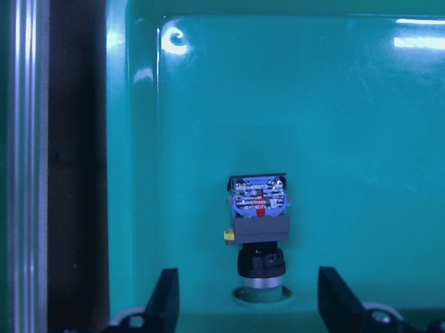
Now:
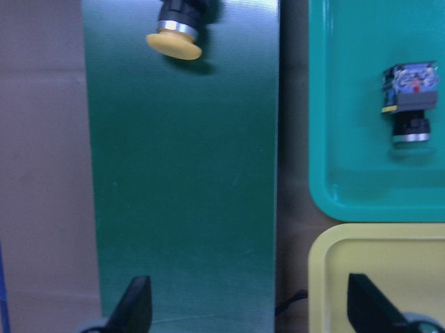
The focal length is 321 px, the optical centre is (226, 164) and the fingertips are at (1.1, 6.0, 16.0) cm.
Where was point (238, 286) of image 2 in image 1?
out of view
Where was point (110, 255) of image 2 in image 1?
out of view
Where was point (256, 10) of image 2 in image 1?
out of view
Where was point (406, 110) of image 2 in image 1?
[249, 242]
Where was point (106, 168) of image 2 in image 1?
out of view
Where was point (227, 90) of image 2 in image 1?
out of view
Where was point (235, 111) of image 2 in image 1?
out of view
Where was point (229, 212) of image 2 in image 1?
out of view
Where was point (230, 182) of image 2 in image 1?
out of view
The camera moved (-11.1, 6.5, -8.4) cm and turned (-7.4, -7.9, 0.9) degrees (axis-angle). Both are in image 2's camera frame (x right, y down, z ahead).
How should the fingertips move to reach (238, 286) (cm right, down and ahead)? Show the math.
In image 1: out of view, so can't triangulate
Depth ≈ 26.2 cm
Right of the camera = (x - centre x) · depth / focal length = (238 - 226) · 26.2 / 321 = 1.0 cm
Down from the camera = (y - centre y) · depth / focal length = (286 - 164) · 26.2 / 321 = 10.0 cm
From the fingertips = (right, down, depth) - fingertips = (1.0, 10.0, 26.2) - (1.1, 6.0, 16.0) = (-0.1, 4.0, 10.2) cm
Is that point where the fingertips would close? no
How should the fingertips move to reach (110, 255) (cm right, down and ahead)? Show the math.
In image 1: out of view, so can't triangulate
Depth ≈ 26.9 cm
Right of the camera = (x - centre x) · depth / focal length = (110 - 226) · 26.9 / 321 = -9.7 cm
Down from the camera = (y - centre y) · depth / focal length = (255 - 164) · 26.9 / 321 = 7.6 cm
From the fingertips = (right, down, depth) - fingertips = (-9.7, 7.6, 26.9) - (1.1, 6.0, 16.0) = (-10.8, 1.6, 10.9) cm
Is that point where the fingertips would close? no
